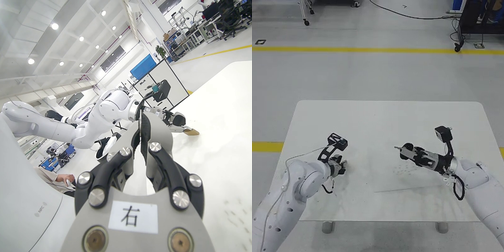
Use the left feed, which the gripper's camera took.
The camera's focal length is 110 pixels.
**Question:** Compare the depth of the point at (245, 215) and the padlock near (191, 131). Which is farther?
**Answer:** It would be the padlock near (191, 131).

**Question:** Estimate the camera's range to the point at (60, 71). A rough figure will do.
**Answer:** About 4.85 m.

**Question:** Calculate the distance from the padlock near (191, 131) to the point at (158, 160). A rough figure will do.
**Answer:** About 0.33 m, straight-line.

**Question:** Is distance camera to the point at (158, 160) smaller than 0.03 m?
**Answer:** no

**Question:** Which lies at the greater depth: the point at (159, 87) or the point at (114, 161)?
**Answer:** I'd go with the point at (159, 87).

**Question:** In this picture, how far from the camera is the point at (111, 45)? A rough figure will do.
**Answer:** Maybe 5.44 m.

